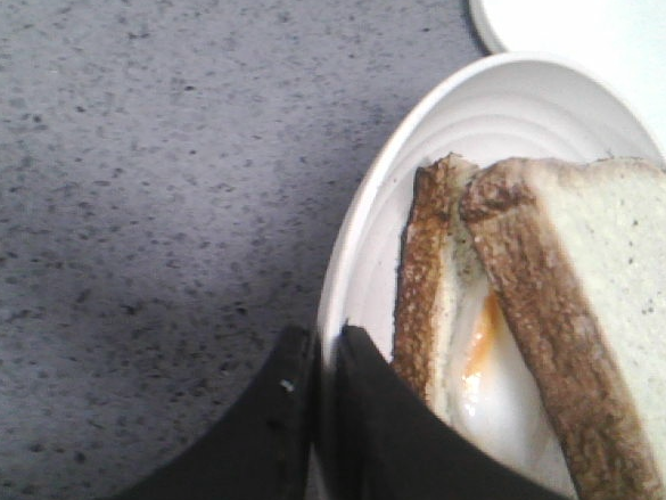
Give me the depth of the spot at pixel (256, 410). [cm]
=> 8.8
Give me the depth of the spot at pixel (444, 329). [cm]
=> 17.0
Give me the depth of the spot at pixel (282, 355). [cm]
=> 10.9
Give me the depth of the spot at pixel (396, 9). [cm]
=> 23.0
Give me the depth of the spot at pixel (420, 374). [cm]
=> 16.4
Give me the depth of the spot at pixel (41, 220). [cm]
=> 15.1
